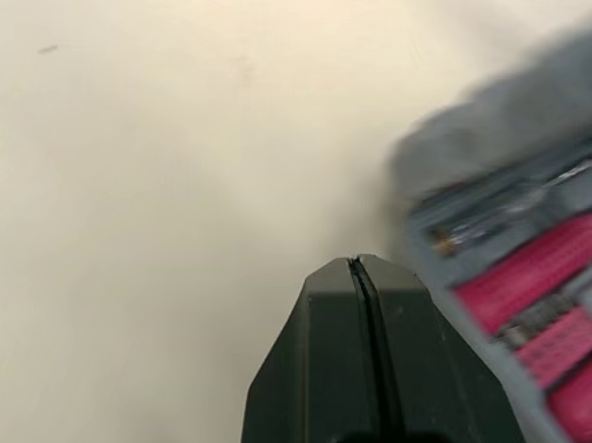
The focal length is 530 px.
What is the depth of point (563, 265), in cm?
22.8
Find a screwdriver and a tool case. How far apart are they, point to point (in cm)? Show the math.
Screwdriver: at (571, 246), depth ≈ 23.2 cm
Tool case: at (522, 172), depth ≈ 24.8 cm
Offset across the image ≈ 3.7 cm
Depth offset = 24.8 - 23.2 = 1.6 cm
Straight-line distance = sqrt(offset across the image^2 + depth offset^2) = sqrt(3.7^2 + 1.6^2) = 4.0 cm
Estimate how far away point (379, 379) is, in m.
0.06
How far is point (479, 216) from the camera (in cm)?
23.0
